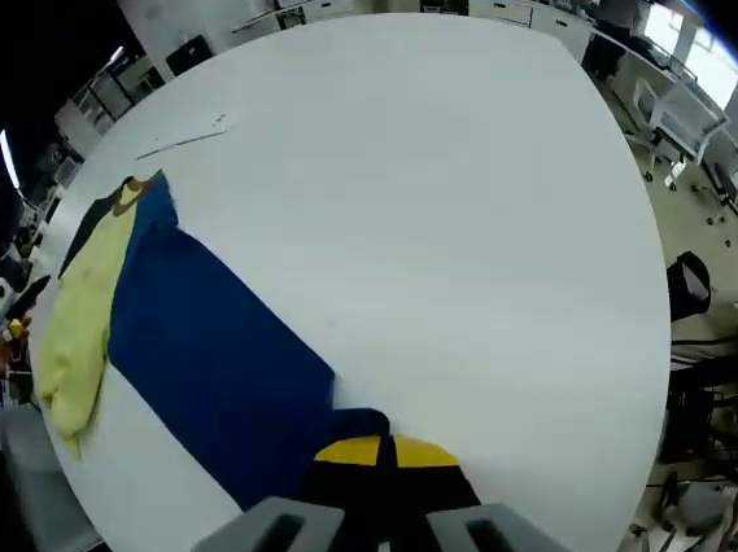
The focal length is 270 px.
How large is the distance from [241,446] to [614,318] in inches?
8.53

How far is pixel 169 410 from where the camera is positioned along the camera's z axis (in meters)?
0.124

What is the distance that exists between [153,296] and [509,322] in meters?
0.239

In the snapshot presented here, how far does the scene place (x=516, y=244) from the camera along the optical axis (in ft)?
0.439

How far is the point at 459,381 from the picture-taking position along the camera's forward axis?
0.111 meters

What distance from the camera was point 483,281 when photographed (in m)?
0.129

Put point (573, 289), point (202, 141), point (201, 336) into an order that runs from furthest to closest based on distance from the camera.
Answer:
1. point (202, 141)
2. point (201, 336)
3. point (573, 289)

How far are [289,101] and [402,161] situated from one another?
0.177 metres

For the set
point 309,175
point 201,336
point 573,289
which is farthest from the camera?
point 309,175

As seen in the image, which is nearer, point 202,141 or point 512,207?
point 512,207

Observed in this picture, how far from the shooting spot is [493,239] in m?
0.137

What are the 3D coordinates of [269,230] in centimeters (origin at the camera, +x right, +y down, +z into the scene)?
(-6.5, -3.1, 16.8)

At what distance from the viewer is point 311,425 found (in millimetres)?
111

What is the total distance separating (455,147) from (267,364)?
0.184m

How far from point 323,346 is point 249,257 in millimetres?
78

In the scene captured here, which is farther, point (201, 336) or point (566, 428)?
point (201, 336)

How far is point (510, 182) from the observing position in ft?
0.501

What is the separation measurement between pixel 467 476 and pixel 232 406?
4.88 inches

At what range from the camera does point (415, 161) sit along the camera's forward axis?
0.171 metres

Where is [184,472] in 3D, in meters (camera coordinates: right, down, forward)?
(-0.120, 0.118, 0.109)

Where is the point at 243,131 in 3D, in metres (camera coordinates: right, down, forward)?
(-0.134, -0.157, 0.240)

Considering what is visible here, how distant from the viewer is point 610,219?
13.0 centimetres

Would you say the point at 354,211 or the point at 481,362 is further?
the point at 354,211
